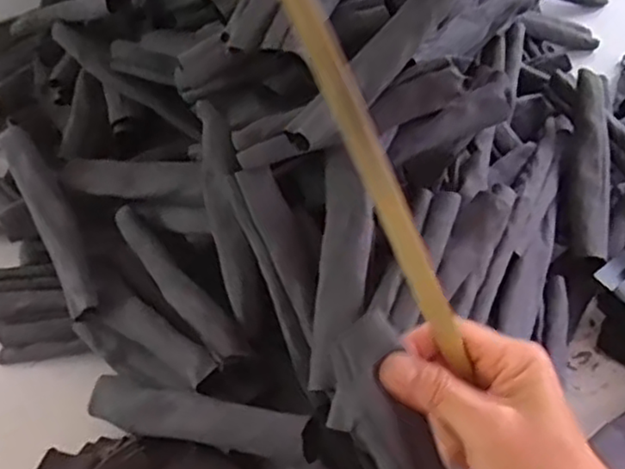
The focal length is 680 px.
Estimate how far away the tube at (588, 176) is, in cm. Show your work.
Endpoints: (588, 69), (588, 258)
True span ≈ 17.2 cm
Span in the image = 258 − 69 = 189 px
Distance from the camera = focal length × true span / span in the image = 680 × 17.2 / 189 = 61.9 cm
